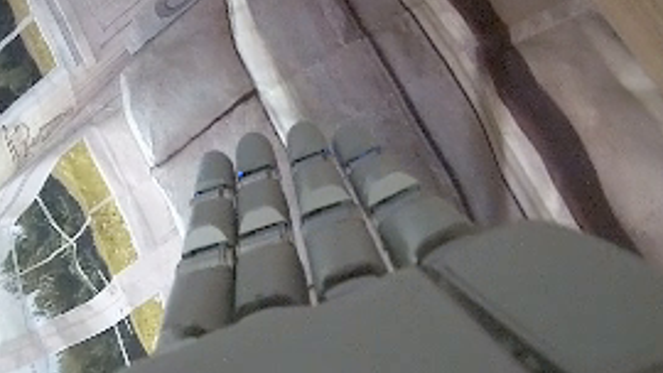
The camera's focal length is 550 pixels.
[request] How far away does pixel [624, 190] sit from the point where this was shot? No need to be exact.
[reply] Pixel [624, 190] is at a depth of 53 centimeters.
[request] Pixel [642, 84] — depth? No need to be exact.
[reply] Relative to the camera, pixel [642, 84] sits at a depth of 54 centimeters.
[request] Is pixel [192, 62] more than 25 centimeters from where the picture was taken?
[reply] Yes.
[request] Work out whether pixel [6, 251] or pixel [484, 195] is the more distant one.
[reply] From the camera's viewpoint, the farther of pixel [6, 251] and pixel [484, 195] is pixel [6, 251].
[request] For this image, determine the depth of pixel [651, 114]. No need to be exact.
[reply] Measured from the camera, pixel [651, 114] is 54 centimeters away.
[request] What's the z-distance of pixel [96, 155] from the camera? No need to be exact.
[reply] The depth of pixel [96, 155] is 59 centimeters.
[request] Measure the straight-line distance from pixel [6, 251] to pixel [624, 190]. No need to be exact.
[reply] The real-world distance between pixel [6, 251] and pixel [624, 190] is approximately 70 centimeters.
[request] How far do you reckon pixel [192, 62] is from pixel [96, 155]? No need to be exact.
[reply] Taking depth into account, pixel [192, 62] and pixel [96, 155] are 15 centimeters apart.
